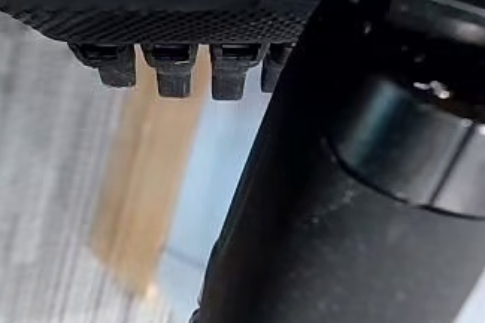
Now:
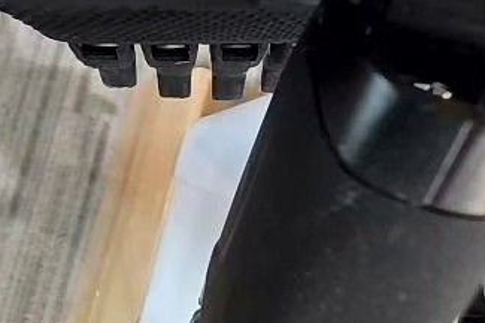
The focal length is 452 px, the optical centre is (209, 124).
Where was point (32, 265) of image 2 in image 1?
[82, 94]
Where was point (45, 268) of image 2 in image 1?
[92, 97]
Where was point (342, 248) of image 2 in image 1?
on the gripper
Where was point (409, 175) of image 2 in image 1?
on the gripper
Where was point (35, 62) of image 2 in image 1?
out of view
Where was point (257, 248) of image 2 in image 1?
on the gripper
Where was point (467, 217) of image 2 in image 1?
on the gripper
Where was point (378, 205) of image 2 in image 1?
on the gripper
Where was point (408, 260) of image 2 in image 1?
on the gripper
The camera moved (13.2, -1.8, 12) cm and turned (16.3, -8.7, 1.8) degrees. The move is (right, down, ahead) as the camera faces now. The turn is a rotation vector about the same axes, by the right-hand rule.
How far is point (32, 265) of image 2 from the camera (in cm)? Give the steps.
In image 1: (82, 94)
Lens distortion: small
Corrected for the turn = (82, 94) rotated by (-16.3, 8.7, -1.8) degrees = (153, 226)
Disparity in x = 153 − 32 = 121 px
Pixels from centre = 153 − 209 = -56 px
Depth = (focal length × move right − pixels from centre × move ahead) ÷ disparity = (452 × 13.2 − (-56) × 12) ÷ 121 = (5966.4 − (-672)) ÷ 121 = 6638.4 ÷ 121 = 54.9 cm
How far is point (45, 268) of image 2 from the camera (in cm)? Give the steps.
In image 1: (92, 97)
Lens distortion: small
Corrected for the turn = (92, 97) rotated by (-16.3, 8.7, -1.8) degrees = (163, 229)
Disparity in x = 163 − 45 = 118 px
Pixels from centre = 163 − 209 = -46 px
Depth = (focal length × move right − pixels from centre × move ahead) ÷ disparity = (452 × 13.2 − (-46) × 12) ÷ 118 = (5966.4 − (-552)) ÷ 118 = 6518.4 ÷ 118 = 55.2 cm
